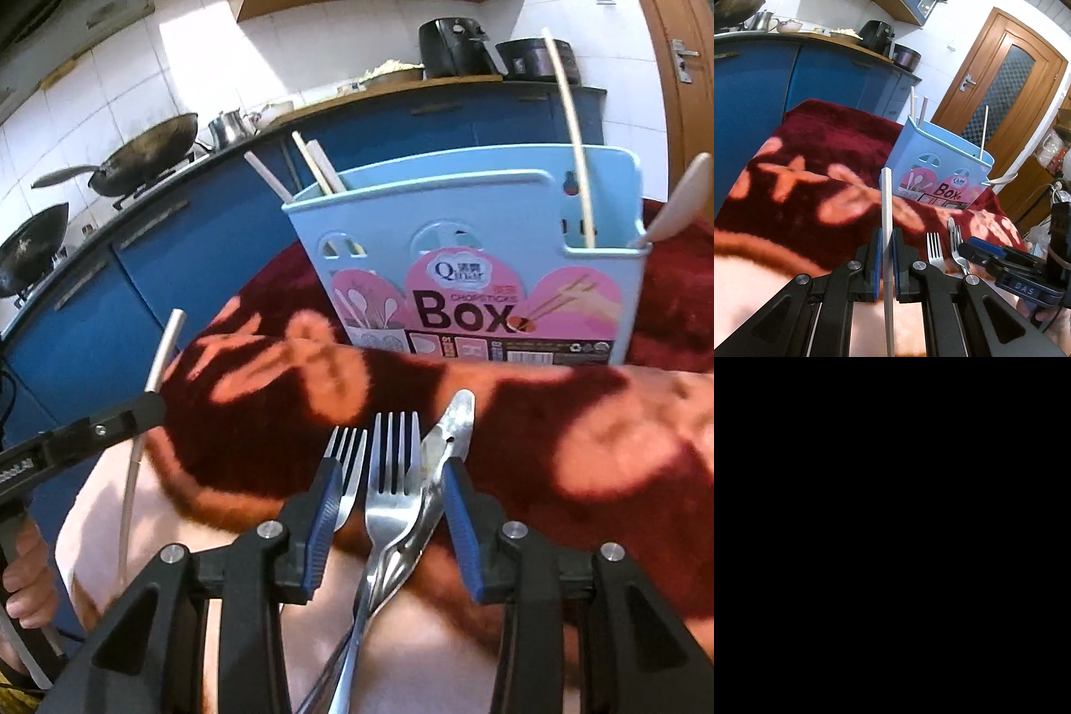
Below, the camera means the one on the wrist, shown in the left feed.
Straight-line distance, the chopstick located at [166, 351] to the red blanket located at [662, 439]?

~254 mm

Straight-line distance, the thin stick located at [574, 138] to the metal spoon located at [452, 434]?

~168 mm

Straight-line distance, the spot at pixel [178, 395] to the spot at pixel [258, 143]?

~506 mm

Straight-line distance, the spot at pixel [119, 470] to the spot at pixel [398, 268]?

~274 mm

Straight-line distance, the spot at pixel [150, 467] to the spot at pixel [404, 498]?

~200 mm

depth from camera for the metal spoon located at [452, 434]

~145 mm

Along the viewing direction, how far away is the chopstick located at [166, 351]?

~166 mm

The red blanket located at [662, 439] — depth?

~101 mm

